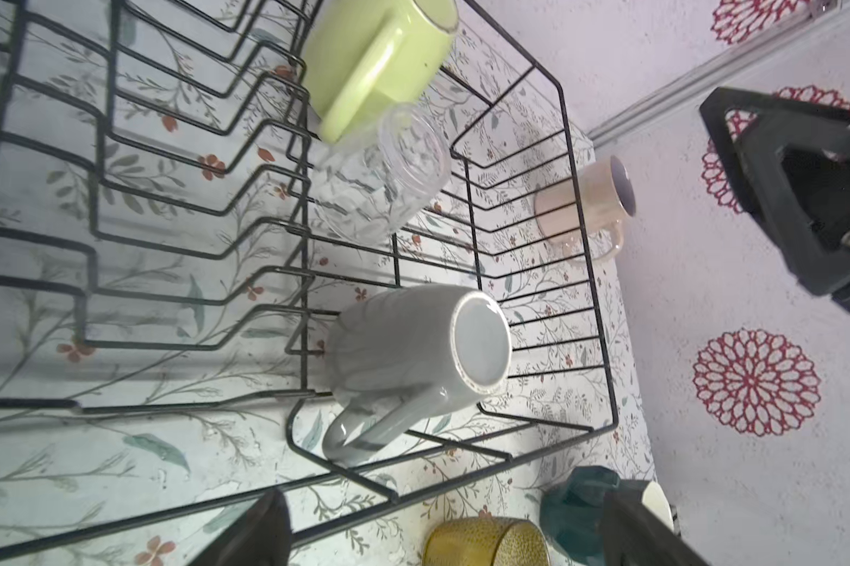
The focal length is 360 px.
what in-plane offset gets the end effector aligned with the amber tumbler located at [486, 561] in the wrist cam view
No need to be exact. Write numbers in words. Right: two centimetres, then down: sixteen centimetres
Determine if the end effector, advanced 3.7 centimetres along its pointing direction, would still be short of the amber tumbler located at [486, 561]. Yes
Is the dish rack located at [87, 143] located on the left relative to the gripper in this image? Yes
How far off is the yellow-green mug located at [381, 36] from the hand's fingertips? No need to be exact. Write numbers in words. Twenty-four centimetres
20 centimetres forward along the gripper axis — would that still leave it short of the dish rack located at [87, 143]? No
